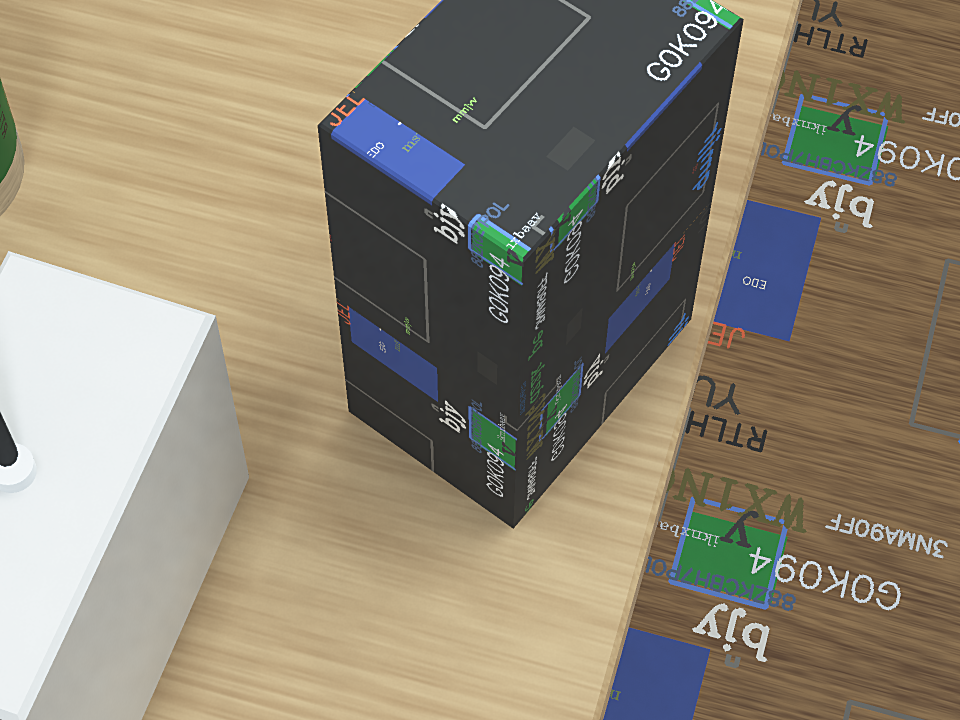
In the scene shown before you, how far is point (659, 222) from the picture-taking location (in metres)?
0.635

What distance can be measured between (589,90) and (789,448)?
117.6cm

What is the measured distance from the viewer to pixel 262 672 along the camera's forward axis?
674mm

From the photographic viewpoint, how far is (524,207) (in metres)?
0.561

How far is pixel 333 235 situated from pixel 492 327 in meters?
0.058

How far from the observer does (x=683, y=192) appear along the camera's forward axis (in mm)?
638

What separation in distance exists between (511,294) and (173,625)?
0.560 feet

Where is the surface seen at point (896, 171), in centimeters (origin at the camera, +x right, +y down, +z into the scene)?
(35.1, -15.9, 185.1)

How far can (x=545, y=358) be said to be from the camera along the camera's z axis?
2.028 feet

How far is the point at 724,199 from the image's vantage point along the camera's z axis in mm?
758

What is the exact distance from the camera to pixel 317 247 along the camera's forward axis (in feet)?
2.454

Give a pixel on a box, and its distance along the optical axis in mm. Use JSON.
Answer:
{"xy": [522, 225], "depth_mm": 558}

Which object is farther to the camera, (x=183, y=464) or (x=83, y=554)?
(x=183, y=464)

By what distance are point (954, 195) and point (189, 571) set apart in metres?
1.285

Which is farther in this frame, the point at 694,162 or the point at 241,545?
the point at 241,545

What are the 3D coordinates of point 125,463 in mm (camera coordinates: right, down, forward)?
(-95, 28, 588)

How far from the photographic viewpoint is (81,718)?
0.603 metres

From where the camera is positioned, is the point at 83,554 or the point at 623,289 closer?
the point at 83,554
